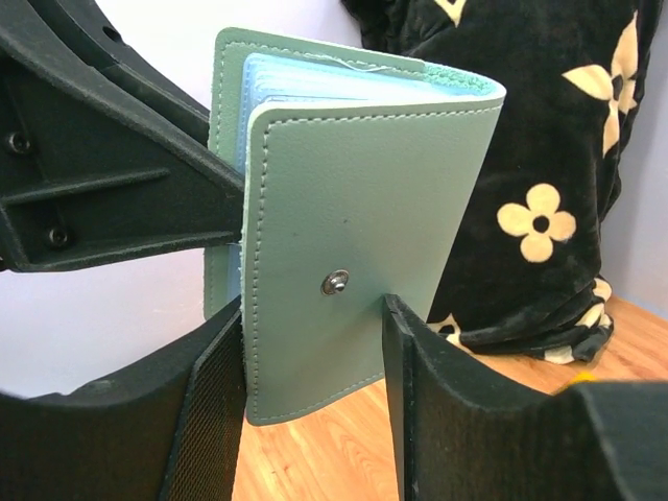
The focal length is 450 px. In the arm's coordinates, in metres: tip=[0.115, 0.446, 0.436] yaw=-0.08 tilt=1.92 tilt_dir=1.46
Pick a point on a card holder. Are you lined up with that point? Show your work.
Card holder: pixel (359, 150)
Where the gripper would land if lowered straight down: (320, 306)
Gap right in the image ≈ 0.015 m
Gap up in the image ≈ -0.020 m (measured parallel to the ground, though from here the point appears above the landing spot)
Image right, in the arm's axes = (cos(yaw), sin(yaw)) = (cos(-0.08), sin(-0.08)) = (0.997, -0.080)
Image up, in the arm's axes = (-sin(yaw), cos(yaw)) = (0.080, 0.997)
Move = gap right × image right + gap up × image up = 0.015 × (0.997, -0.080) + (-0.020) × (0.080, 0.997) = (0.013, -0.021) m
Target = tip + move = (0.115, 0.446) + (0.013, -0.021) = (0.128, 0.425) m
Distance to move = √(0.013² + (-0.021)²) = 0.025 m
Lined up (within 0.02 m)? 0.025 ≥ 0.02, so no
